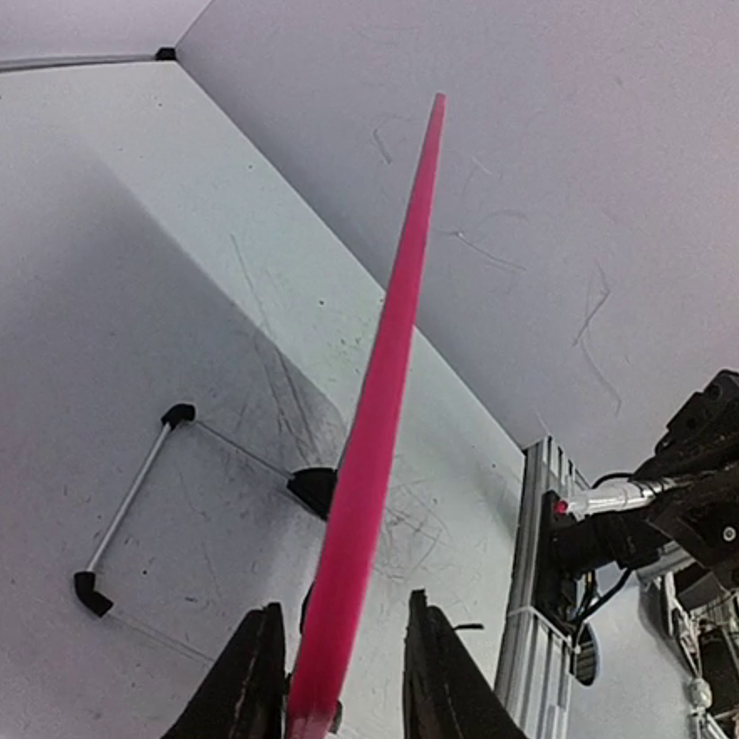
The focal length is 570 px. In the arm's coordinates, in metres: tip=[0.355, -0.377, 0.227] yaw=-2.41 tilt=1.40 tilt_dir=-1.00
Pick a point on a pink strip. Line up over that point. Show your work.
Pink strip: at (352, 533)
Where the gripper would land: (31, 718)
Error right in the image ≈ -0.023 m (measured parallel to the ground, though from here the point appears right of the landing spot)
Error up in the image ≈ -0.001 m
Image right, in the arm's axes = (cos(yaw), sin(yaw)) = (cos(-2.41), sin(-2.41)) = (-0.744, -0.668)
Image up, in the arm's axes = (-sin(yaw), cos(yaw)) = (0.668, -0.744)
Move = error right × image right + error up × image up = -0.023 × (-0.744, -0.668) + (-0.001) × (0.668, -0.744) = (0.016, 0.016) m
Goal = tip + move = (0.355, -0.377) + (0.016, 0.016) = (0.371, -0.361) m
Length of the move = √(0.016² + 0.016²) = 0.023 m
Lined up to begin with (within 0.02 m)? 0.023 ≥ 0.02, so no
